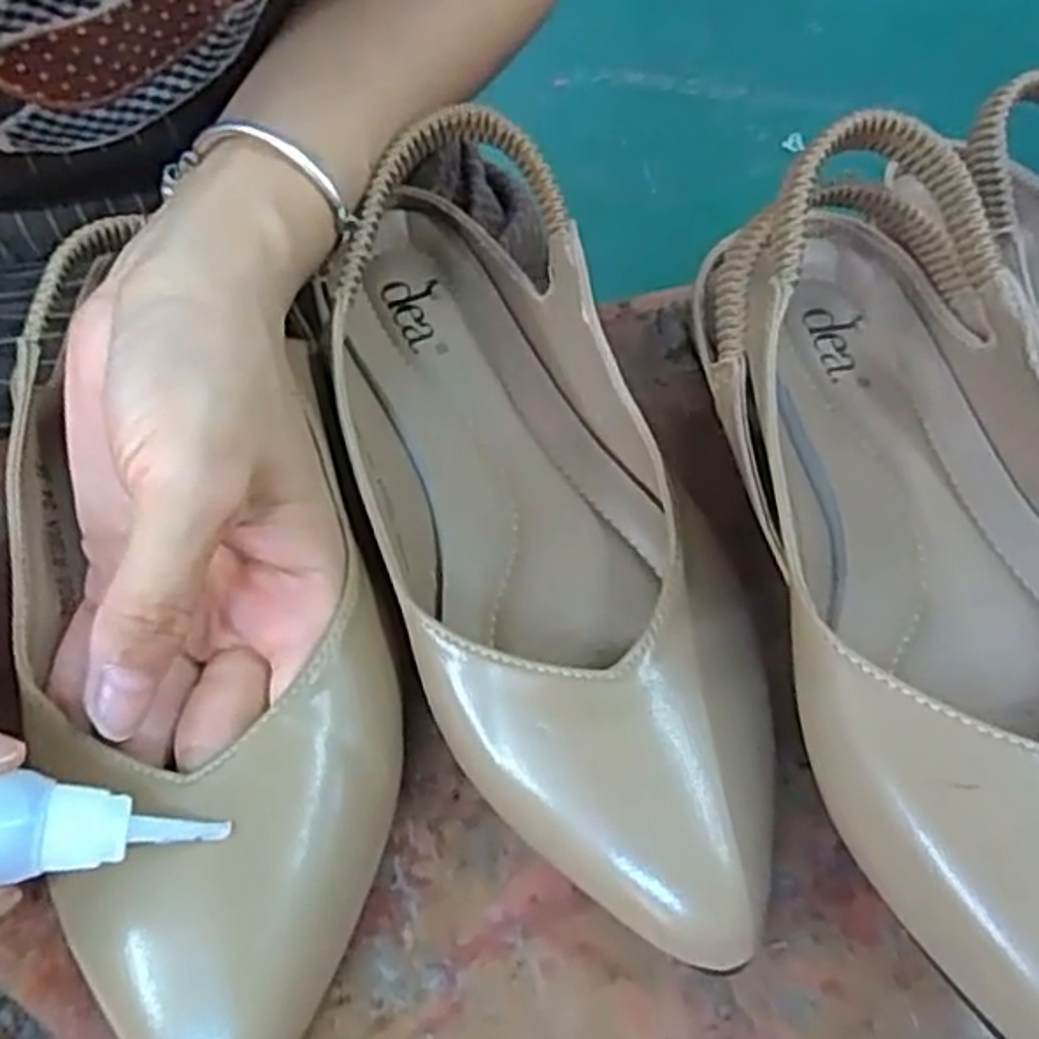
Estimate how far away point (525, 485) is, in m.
0.228
